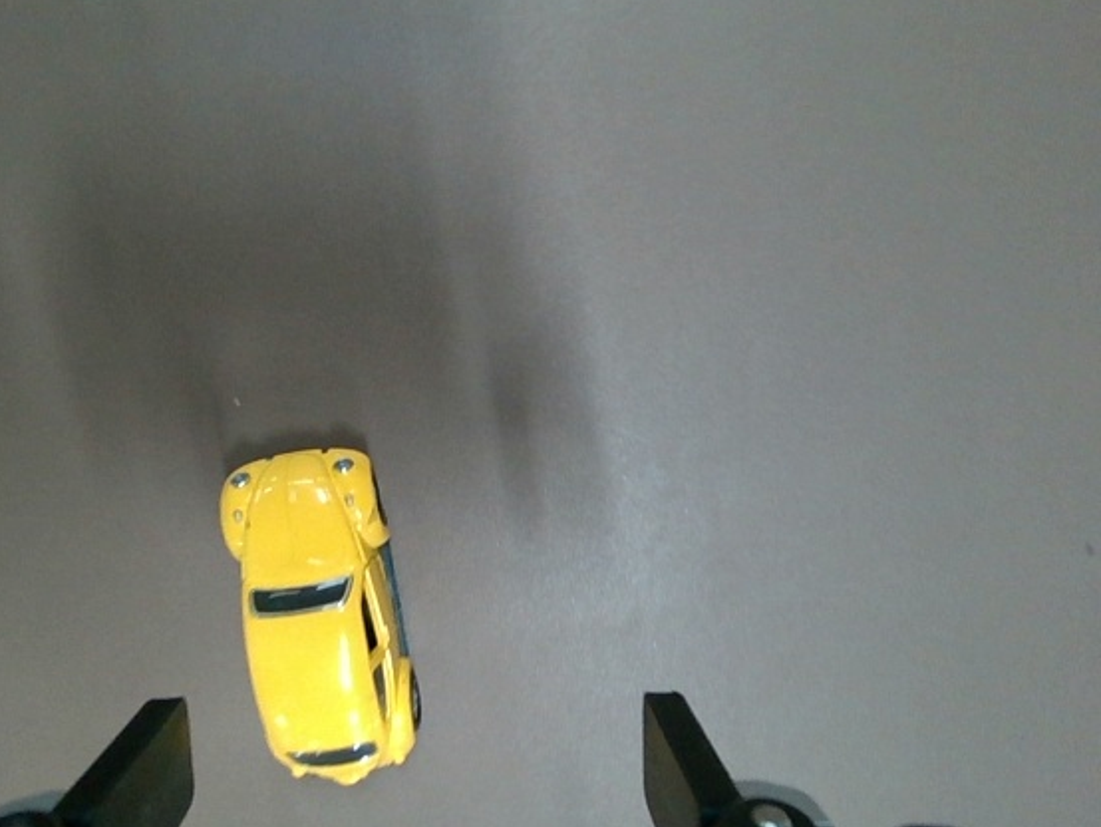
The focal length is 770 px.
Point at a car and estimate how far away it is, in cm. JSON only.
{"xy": [318, 613], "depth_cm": 20.2}
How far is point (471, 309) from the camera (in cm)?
22.6
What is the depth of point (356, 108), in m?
0.219
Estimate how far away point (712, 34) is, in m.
0.214
